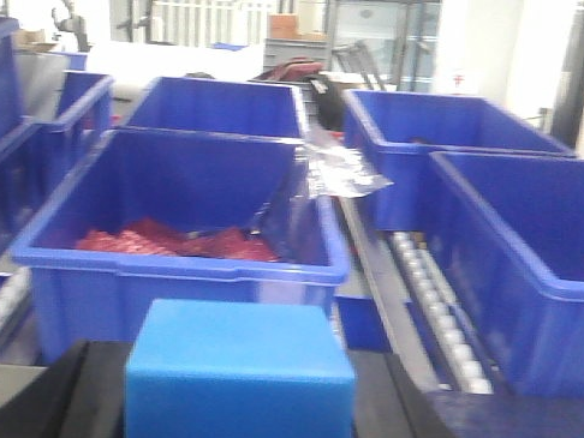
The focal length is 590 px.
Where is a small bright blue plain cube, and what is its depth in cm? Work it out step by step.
Location: (238, 405)
Opposite edges: (126, 435), (350, 435)
Span in the image = 350 - 126 = 224 px
Real span ~ 3.4 cm
Distance from the camera = focal length * real span / span in the image = 590 * 3.4 / 224 = 9.0 cm
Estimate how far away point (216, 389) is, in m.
0.086
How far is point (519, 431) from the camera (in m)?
0.586
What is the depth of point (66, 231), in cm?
74.3
